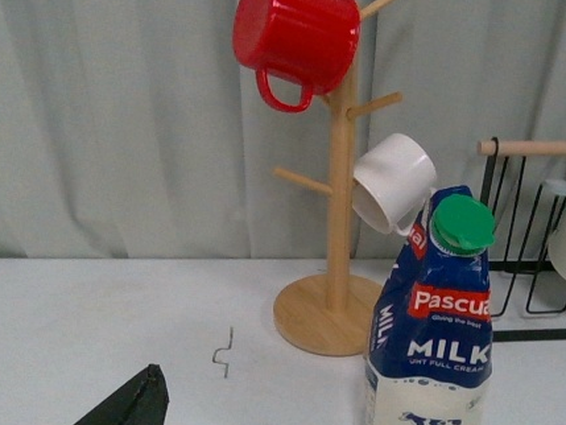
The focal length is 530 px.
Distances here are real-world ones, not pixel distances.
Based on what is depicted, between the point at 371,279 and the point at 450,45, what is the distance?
25.7cm

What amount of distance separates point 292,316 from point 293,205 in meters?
0.128

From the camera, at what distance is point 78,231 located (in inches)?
24.41

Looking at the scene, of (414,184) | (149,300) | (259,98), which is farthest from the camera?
(149,300)

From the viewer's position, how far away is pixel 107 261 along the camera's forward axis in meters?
0.639

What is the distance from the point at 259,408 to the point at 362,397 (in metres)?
0.087

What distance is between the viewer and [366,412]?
33.3 centimetres

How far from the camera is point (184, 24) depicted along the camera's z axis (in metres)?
0.495

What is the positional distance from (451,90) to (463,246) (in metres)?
0.293

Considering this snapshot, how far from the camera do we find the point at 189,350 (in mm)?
492

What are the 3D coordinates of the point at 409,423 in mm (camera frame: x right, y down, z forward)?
(77, 129, 307)

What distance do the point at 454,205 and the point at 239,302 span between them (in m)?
0.333

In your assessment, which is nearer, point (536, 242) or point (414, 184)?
point (414, 184)

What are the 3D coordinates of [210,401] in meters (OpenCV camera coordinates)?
(-0.061, 0.158, 0.433)

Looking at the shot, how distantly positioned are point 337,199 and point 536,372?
23.9 centimetres

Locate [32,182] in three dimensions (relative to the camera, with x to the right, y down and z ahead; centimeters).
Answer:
(-26.3, -3.0, 57.8)

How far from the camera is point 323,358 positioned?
0.475m

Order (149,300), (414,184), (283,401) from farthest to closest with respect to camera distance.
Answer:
(149,300)
(414,184)
(283,401)

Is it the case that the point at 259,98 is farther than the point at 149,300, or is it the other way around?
the point at 149,300

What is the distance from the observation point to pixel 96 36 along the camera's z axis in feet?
1.617

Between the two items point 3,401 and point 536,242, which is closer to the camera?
point 3,401

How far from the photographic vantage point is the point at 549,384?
1.423 feet

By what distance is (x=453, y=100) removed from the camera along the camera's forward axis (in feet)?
1.673
